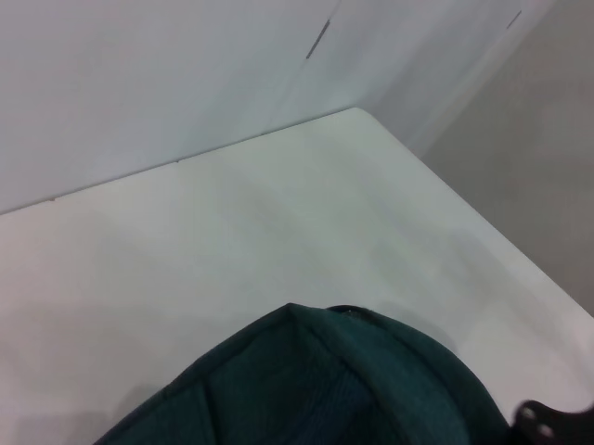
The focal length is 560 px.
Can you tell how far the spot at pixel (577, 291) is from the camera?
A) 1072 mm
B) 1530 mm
B
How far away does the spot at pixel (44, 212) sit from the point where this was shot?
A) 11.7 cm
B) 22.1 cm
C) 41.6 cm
C
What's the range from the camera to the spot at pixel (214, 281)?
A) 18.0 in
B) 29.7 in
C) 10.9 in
A
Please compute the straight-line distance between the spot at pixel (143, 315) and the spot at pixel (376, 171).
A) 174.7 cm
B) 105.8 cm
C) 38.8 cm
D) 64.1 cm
C
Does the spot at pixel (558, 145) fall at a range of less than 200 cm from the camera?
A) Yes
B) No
A
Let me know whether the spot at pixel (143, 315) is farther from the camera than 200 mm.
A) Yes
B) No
A
